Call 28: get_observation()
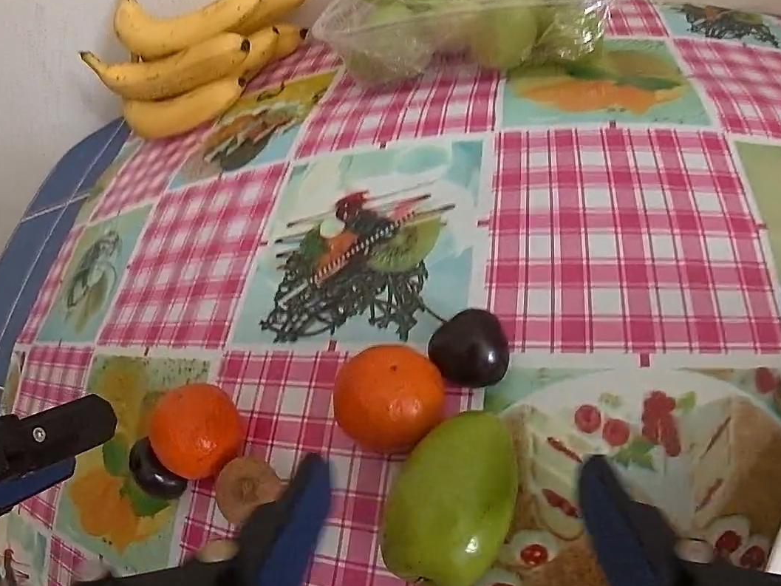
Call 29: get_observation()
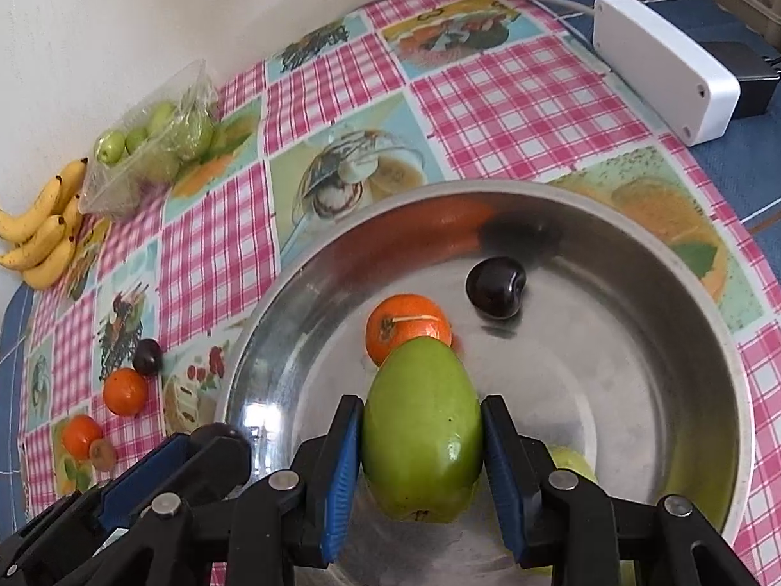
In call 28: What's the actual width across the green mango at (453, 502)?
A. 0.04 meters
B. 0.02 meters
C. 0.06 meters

A

